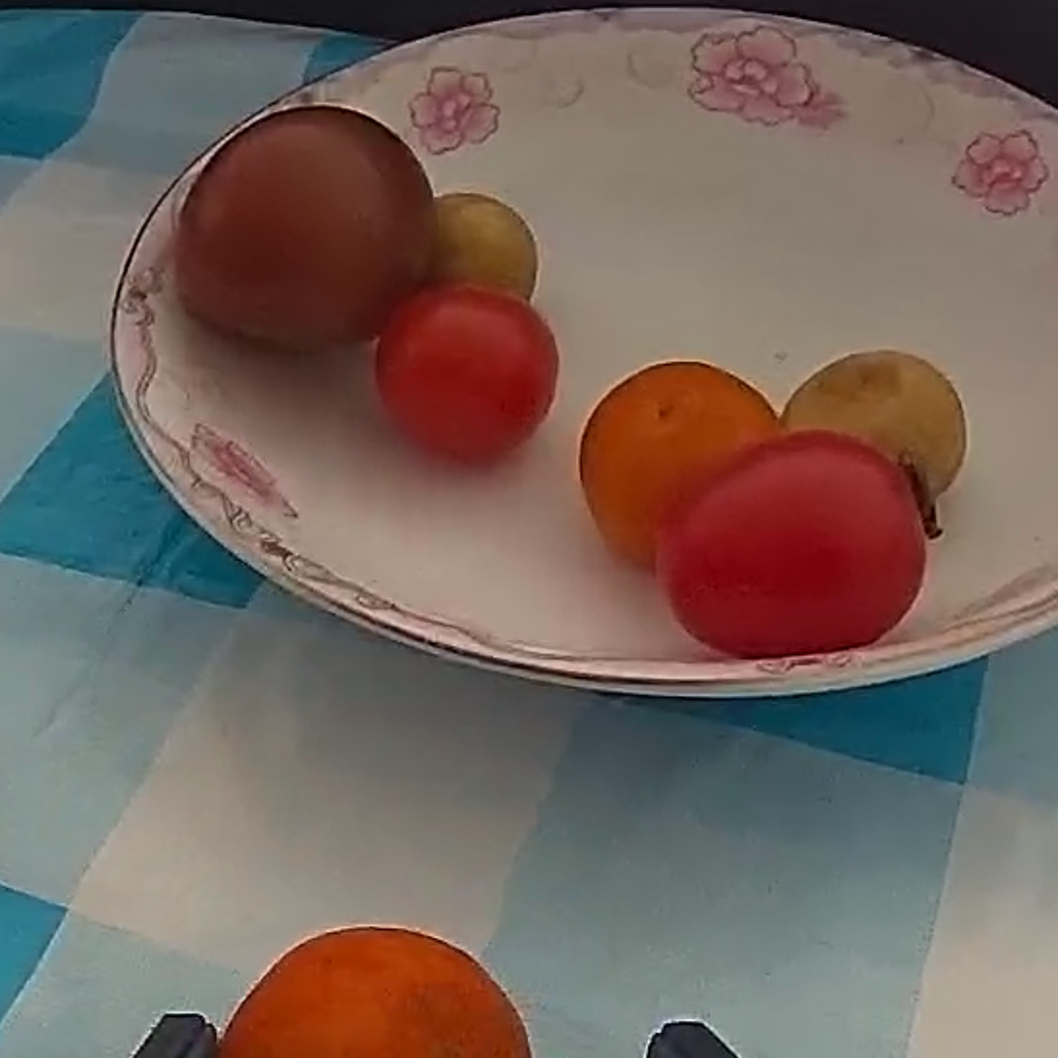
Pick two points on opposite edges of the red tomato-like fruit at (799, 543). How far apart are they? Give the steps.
Actual size ≈ 3.3 cm
Edges: (658, 561), (921, 528)
Size in pixels = √((921 - 658)² + (561 - 528)²) = 265 px
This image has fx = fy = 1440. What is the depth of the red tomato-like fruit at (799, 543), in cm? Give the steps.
Distance from the camera = focal length × actual size / size in pixels = 1440 × 3.3 / 265 = 17.9 cm
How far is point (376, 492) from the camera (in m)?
0.215
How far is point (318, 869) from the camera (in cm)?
18.6
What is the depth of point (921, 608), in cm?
18.5
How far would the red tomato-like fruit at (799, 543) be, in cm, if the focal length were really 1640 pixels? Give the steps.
Distance from the camera = focal length × actual size / size in pixels = 1640 × 3.3 / 265 = 20.4 cm
